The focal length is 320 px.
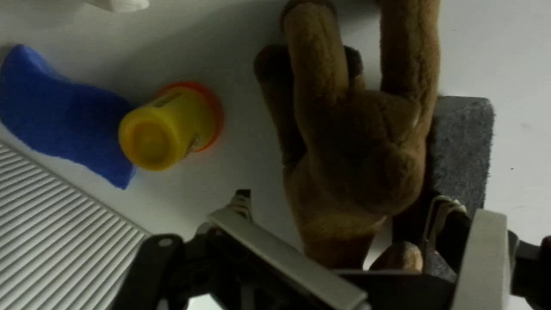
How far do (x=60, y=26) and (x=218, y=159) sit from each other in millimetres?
145

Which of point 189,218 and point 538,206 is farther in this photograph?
point 189,218

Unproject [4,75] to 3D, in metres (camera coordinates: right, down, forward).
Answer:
(-0.196, -0.059, 0.227)

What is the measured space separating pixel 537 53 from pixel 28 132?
0.34 metres

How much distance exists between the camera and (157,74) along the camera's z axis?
0.23 m

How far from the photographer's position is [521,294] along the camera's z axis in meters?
0.08

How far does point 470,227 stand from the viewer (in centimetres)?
11.9

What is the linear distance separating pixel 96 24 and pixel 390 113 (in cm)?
20.7

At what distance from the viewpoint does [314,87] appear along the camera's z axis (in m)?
0.14

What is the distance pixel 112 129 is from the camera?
0.23 m

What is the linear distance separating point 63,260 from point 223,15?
0.659 ft

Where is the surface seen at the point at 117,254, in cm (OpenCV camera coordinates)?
(-12.7, 7.8, 25.1)

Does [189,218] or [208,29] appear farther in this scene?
[189,218]

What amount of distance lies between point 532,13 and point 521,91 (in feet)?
0.13

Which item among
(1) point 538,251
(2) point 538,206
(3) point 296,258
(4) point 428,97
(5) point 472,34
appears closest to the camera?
(3) point 296,258

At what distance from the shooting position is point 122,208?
28.1 centimetres

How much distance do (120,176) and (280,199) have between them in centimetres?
12.5

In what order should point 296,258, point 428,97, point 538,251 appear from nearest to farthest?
point 296,258 < point 538,251 < point 428,97

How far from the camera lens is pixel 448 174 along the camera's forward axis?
0.16 meters

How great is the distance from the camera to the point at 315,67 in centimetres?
14.3

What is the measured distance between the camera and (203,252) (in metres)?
0.11

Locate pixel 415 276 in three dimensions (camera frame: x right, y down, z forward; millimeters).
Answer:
(41, 36, 94)

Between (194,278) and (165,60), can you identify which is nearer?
(194,278)
